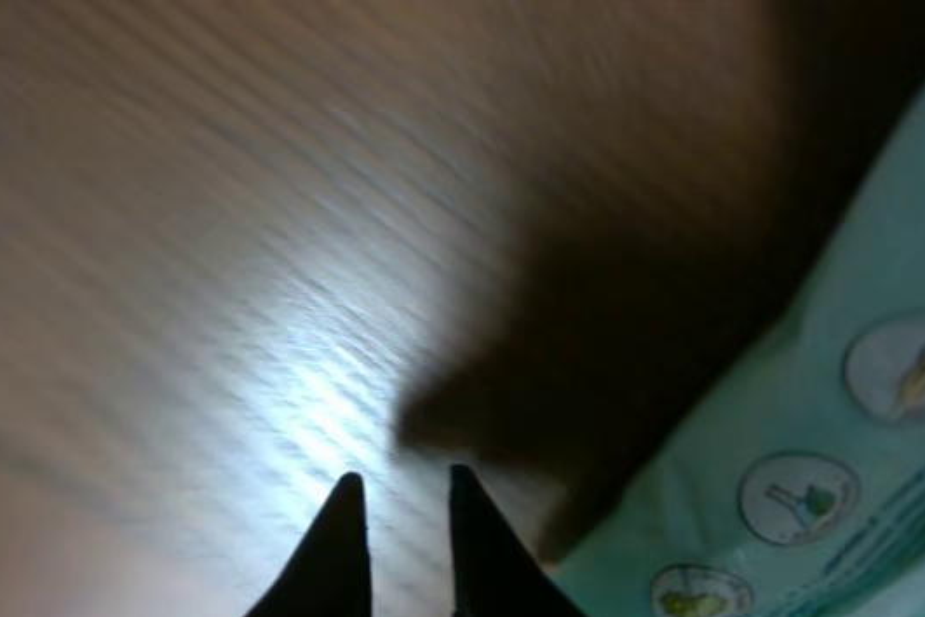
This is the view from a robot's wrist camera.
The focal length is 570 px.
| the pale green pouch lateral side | right |
